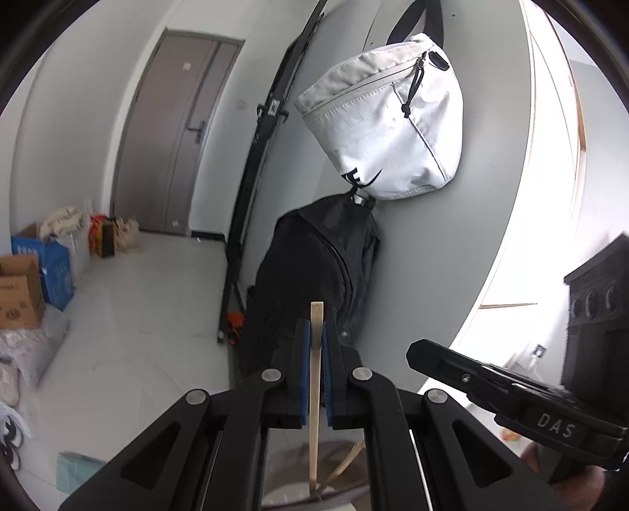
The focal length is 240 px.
Which sits closer to the camera, pixel (171, 369) or the wooden chopstick at (317, 374), in this frame?
a. the wooden chopstick at (317, 374) b. pixel (171, 369)
Answer:
a
Which sits closer to the camera, pixel (371, 89) or pixel (220, 382), in this frame?
a. pixel (220, 382) b. pixel (371, 89)
Answer:
b
Which sits closer to the camera, pixel (276, 188) or pixel (470, 346), in this frame?
a. pixel (470, 346) b. pixel (276, 188)
Answer:
a
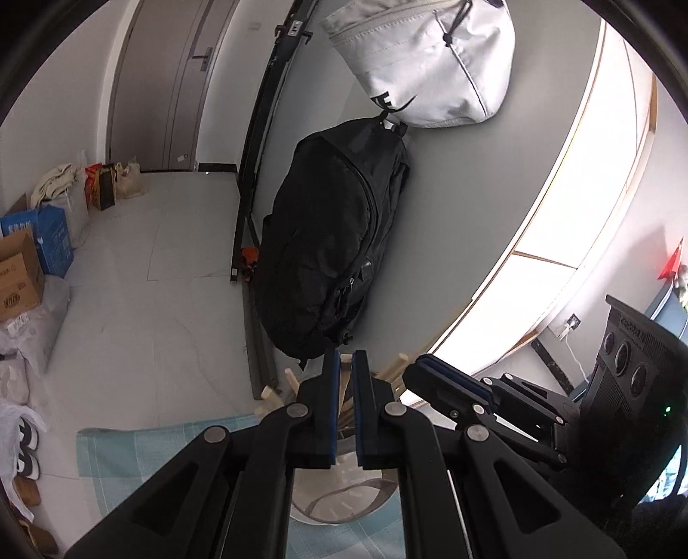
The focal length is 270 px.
Which sits closer to the camera, the teal checked cloth at (151, 447) or pixel (136, 238), in this frame?
a. pixel (136, 238) b. the teal checked cloth at (151, 447)
Answer:
b
Which sits closer to the camera, the black backpack at (336, 241) or pixel (282, 170), in this frame?
a. the black backpack at (336, 241) b. pixel (282, 170)
Answer:
a
Which sits closer to the camera, pixel (180, 209) or pixel (406, 431), in this frame?
a. pixel (180, 209) b. pixel (406, 431)
Answer:
b
